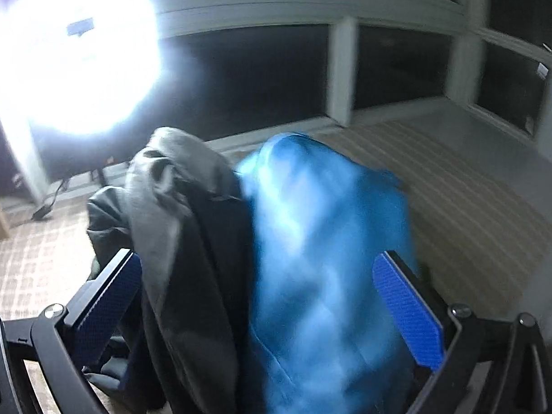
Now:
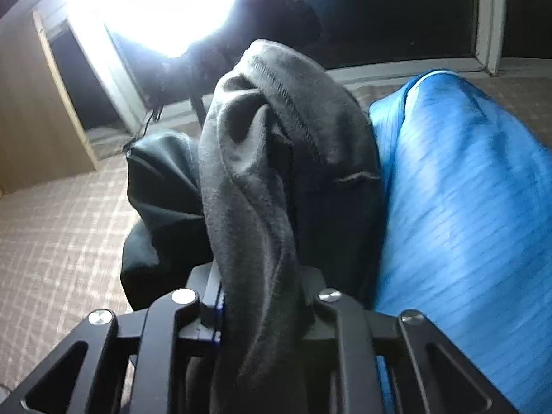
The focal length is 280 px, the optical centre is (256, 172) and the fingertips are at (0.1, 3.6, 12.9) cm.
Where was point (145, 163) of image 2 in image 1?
[95, 206]
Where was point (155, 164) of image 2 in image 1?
[102, 207]
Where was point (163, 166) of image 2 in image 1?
[106, 207]
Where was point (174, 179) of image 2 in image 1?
[114, 214]
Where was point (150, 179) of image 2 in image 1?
[99, 216]
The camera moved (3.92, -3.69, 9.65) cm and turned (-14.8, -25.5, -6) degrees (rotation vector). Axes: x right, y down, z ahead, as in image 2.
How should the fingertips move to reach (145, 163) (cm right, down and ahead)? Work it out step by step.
Match in image 1: (95, 206)
Lens distortion: too large to triangulate
Depth ~ 13.9 cm
Right of the camera ~ -5.8 cm
Down from the camera ~ -0.5 cm
Offset = (right, down, depth) - fingertips = (-5.8, -0.5, 13.9) - (0.1, 3.6, 12.9) = (-5.9, -4.1, 1.0) cm
Between the fingers? no
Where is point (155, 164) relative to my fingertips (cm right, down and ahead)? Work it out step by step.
Match in image 1: (102, 207)
Lens distortion: too large to triangulate
Depth ~ 13.8 cm
Right of the camera ~ -5.2 cm
Down from the camera ~ -0.4 cm
Offset = (right, down, depth) - fingertips = (-5.2, -0.4, 13.8) - (0.1, 3.6, 12.9) = (-5.3, -4.0, 0.9) cm
Between the fingers? no
